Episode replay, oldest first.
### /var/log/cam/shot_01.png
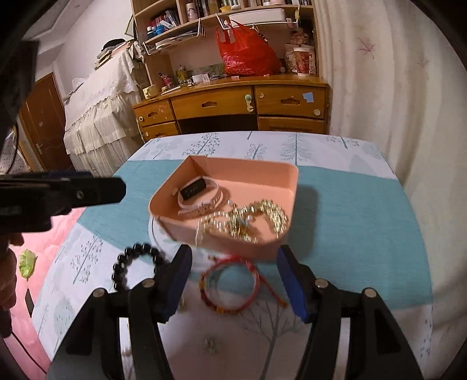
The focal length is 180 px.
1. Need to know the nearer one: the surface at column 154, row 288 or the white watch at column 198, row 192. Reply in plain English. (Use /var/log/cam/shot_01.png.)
I'd say the surface at column 154, row 288.
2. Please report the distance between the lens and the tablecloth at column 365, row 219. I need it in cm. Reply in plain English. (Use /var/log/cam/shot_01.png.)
About 19.6 centimetres from the camera.
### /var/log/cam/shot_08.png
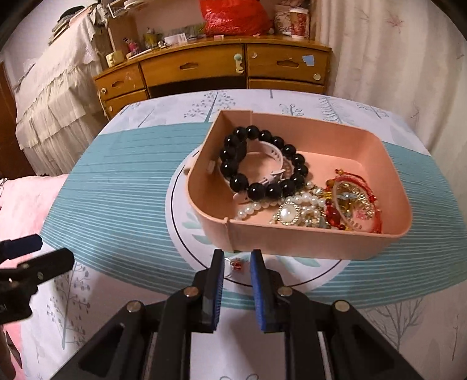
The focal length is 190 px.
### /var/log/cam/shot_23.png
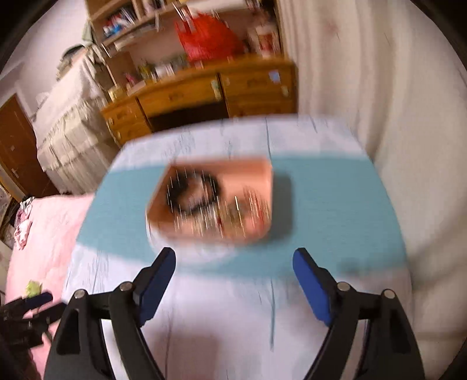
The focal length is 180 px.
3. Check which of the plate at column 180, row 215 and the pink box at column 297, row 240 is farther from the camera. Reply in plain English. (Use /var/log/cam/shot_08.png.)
Looks like the plate.
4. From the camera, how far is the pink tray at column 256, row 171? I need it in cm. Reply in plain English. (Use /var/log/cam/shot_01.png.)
About 25.7 centimetres.
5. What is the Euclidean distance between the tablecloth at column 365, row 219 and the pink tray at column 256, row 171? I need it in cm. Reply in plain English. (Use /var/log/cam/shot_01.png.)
That's roughly 17.3 centimetres.
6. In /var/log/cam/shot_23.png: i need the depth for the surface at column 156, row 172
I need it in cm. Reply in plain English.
36.2 centimetres, roughly.
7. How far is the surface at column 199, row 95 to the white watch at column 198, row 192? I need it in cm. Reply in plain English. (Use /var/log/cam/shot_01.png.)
Estimated: 76.8 centimetres.
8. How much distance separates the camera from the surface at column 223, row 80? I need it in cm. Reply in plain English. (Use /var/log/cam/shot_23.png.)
Close to 69.7 centimetres.
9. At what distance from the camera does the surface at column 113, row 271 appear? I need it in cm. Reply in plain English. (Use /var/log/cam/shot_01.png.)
Roughly 18.7 centimetres.
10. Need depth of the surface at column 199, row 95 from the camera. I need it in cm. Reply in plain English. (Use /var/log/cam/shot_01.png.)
Looks like 81.3 centimetres.
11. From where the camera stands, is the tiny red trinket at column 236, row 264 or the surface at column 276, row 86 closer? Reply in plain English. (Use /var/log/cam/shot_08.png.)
I'd say the tiny red trinket at column 236, row 264.
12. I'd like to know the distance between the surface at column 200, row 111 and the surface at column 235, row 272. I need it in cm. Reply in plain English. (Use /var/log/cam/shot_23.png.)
They're about 91.8 centimetres apart.
